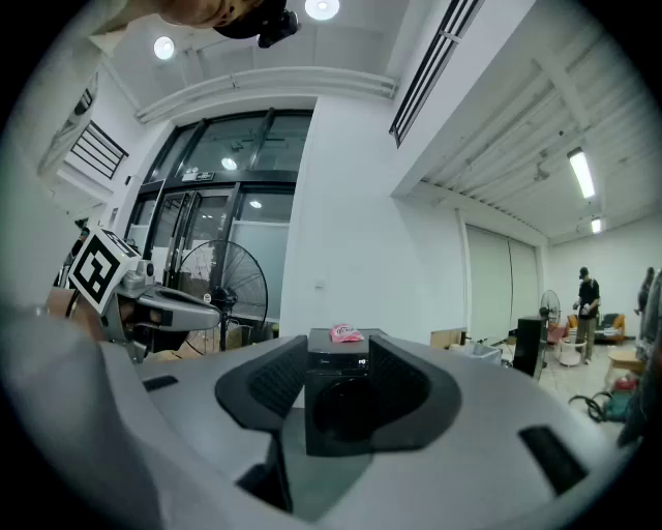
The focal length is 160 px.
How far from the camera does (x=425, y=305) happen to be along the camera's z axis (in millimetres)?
1661

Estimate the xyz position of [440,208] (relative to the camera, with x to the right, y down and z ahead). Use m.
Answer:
(1.506, -0.754, 1.931)

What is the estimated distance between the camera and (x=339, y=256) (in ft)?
5.44

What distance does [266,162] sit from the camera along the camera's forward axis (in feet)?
7.28

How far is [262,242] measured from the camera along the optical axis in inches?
75.56

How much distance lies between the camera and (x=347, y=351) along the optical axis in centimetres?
79.8

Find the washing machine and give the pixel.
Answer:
(338,409)

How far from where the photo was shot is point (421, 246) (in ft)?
5.84

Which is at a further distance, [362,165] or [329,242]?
[362,165]

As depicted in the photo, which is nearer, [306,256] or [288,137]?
[306,256]

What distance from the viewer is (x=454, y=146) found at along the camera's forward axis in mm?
1173

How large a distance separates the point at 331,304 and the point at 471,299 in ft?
6.28

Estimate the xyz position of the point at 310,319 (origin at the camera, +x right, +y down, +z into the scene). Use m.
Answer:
(-0.248, 0.593, 1.516)

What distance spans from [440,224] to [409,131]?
1.24 metres

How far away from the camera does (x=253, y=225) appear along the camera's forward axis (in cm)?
195.8

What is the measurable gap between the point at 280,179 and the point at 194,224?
1.51 m

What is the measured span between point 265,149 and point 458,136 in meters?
2.85

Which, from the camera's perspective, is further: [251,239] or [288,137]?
[288,137]
